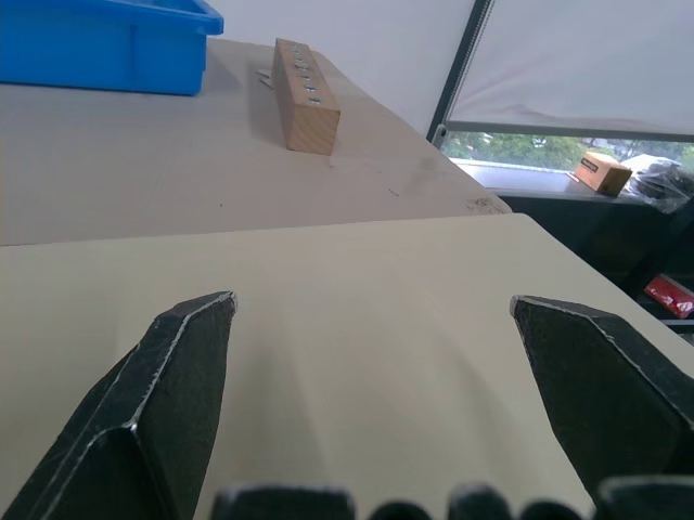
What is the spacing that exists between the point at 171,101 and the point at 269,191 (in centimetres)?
14.6

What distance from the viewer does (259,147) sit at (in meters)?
0.30

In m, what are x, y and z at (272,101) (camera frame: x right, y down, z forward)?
(-0.063, -0.145, 0.389)

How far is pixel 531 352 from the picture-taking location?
0.10 metres

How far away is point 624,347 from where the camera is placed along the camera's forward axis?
0.07 meters

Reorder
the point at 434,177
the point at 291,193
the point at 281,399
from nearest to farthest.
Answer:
the point at 281,399, the point at 291,193, the point at 434,177

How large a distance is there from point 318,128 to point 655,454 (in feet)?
0.91

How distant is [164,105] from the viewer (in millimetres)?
317

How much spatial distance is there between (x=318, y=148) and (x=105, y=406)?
0.887 feet

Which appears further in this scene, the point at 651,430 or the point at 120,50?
the point at 120,50

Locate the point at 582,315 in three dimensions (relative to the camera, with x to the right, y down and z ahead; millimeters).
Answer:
(44, 10, 77)

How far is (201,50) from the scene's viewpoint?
12.65 inches

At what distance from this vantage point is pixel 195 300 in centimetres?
9.0

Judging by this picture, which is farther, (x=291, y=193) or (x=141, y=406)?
(x=291, y=193)

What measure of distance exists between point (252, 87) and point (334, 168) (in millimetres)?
174

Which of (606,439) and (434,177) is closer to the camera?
(606,439)

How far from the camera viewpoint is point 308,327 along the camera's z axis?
15.2 cm

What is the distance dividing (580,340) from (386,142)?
311 millimetres

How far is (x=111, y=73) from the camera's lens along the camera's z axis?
0.986ft

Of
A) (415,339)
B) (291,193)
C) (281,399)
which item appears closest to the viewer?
(281,399)

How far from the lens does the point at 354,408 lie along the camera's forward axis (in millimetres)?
130

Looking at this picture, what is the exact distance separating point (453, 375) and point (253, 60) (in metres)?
0.47

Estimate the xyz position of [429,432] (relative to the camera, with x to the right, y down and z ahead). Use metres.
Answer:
(0.027, 0.052, 0.128)
